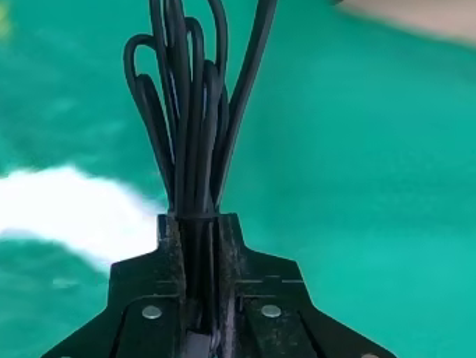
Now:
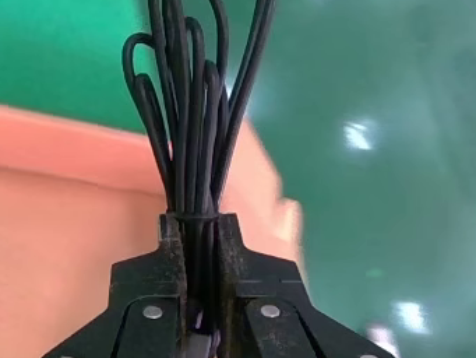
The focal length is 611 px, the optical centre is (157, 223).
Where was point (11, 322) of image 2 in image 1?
out of view
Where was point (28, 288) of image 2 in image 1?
out of view
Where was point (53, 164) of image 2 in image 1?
out of view
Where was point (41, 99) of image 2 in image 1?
out of view
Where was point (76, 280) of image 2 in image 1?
out of view
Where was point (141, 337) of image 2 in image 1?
on the gripper
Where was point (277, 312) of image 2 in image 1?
on the gripper
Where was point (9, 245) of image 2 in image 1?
out of view
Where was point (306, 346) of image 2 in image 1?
on the gripper
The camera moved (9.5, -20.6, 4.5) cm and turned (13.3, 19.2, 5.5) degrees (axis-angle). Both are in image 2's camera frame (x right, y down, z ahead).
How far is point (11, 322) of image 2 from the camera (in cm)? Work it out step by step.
In image 1: out of view, so can't triangulate
Depth by eye ≈ 31.4 cm
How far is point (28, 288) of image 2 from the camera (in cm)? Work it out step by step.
In image 1: out of view, so can't triangulate
Depth by eye ≈ 32.5 cm
